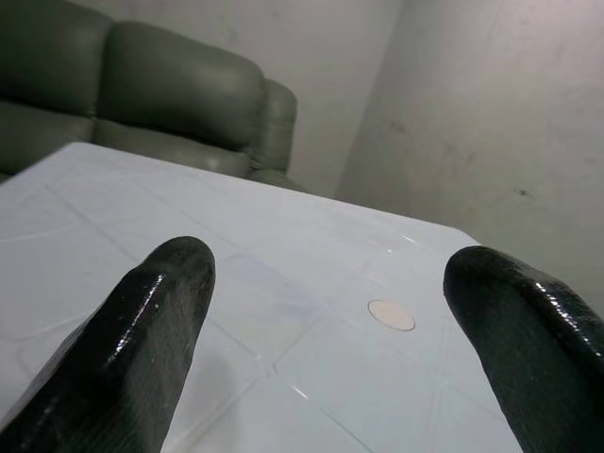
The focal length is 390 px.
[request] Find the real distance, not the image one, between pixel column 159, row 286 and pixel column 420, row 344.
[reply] 322 millimetres.
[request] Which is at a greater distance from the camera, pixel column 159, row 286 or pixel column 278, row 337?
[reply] Pixel column 278, row 337.
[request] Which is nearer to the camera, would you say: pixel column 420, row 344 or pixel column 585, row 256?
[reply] Pixel column 420, row 344.
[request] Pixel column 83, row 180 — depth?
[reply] 462 millimetres.
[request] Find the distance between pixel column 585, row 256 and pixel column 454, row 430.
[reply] 733 millimetres.
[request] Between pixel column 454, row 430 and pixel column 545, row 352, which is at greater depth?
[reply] Pixel column 454, row 430.
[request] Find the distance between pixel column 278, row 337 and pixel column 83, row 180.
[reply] 333 millimetres.
